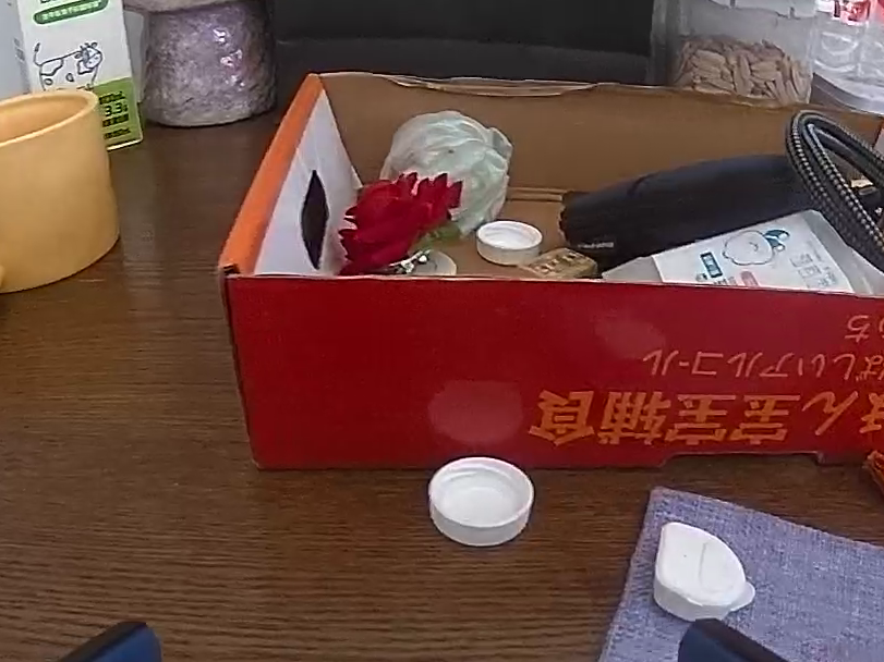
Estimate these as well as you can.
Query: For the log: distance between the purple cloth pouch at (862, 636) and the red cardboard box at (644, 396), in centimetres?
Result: 9.6 cm
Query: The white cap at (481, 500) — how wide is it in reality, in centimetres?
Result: 3.0 cm
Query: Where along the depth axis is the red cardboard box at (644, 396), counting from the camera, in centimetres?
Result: 23.5 cm
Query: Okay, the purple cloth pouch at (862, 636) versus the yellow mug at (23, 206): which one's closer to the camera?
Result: the purple cloth pouch
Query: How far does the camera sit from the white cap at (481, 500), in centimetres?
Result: 23.4 cm
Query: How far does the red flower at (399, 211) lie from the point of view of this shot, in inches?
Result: 12.4 in
